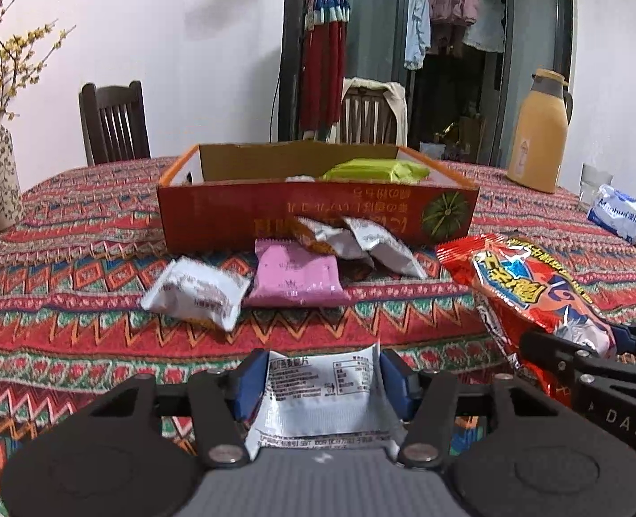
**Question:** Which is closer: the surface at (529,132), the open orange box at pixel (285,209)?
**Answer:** The open orange box at pixel (285,209).

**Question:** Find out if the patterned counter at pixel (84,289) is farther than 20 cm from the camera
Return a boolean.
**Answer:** True

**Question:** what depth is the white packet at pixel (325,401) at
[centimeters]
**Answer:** Approx. 12.8 cm.

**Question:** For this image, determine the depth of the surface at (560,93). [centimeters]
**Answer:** Approx. 58.5 cm.

